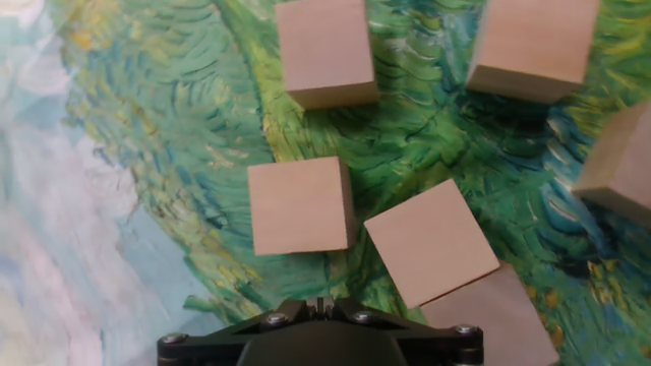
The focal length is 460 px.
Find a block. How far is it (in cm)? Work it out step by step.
Pixel: (437, 254)
Edges: (408, 199), (454, 288)
Apparent span = √((454 - 408)² + (288 - 199)²) = 100 px
Physical span ≈ 5.8 cm
Distance = focal length · physical span / apparent span = 460 · 5.8 / 100 = 26.7 cm
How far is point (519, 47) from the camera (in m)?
0.274
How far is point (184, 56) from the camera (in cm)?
36.8
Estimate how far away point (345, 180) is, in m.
0.309
